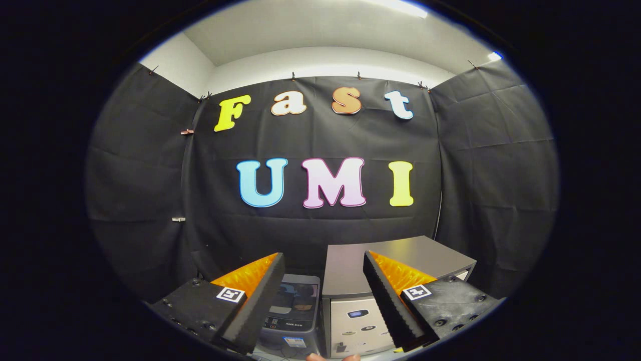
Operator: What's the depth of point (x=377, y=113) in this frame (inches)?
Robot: 37.2
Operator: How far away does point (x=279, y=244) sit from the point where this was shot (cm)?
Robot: 87.2
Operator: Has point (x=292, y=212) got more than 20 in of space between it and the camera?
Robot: yes
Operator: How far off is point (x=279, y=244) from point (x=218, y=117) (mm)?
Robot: 1134
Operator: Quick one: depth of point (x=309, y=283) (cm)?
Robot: 54.3
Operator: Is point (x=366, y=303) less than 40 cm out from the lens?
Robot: yes
